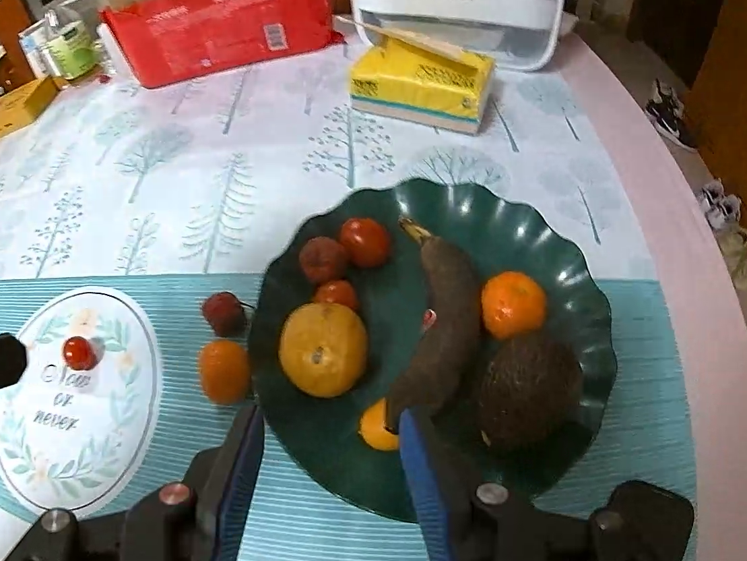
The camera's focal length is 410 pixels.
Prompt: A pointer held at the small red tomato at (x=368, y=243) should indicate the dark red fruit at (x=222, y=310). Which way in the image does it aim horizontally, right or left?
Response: Left.

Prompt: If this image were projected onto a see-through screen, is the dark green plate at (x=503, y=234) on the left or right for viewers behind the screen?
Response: Left.

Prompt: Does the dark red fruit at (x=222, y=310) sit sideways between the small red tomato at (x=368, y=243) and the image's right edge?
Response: No.

